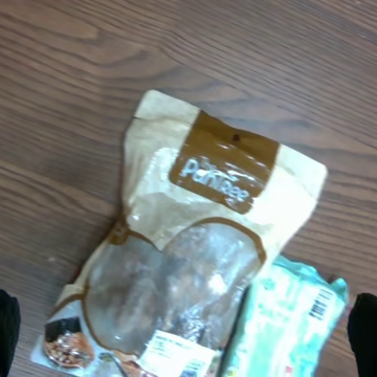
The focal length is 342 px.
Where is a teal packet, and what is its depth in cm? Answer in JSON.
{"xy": [283, 325], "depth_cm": 27.0}
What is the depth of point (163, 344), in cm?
24.5
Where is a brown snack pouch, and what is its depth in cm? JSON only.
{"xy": [194, 236], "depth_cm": 24.6}
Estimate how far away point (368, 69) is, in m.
0.285
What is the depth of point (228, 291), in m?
0.255
